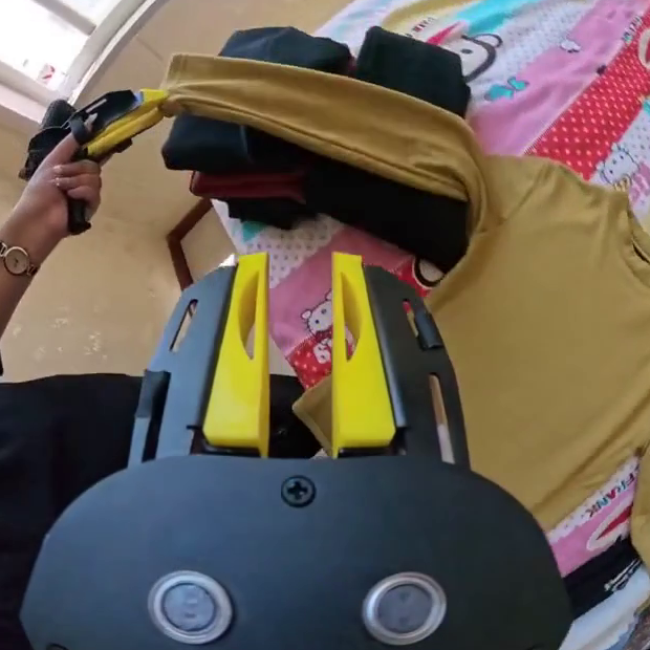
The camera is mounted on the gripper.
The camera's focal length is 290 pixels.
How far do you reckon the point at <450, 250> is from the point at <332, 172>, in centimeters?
Best guess: 14.3 cm.
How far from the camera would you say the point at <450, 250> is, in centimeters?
Its depth is about 27.1 cm.
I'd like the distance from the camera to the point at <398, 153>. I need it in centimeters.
24.1 cm from the camera.
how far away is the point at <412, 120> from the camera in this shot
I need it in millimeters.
It's 225 mm away.
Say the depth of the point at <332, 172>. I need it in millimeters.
Looks like 276 mm.
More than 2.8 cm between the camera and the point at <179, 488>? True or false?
True.
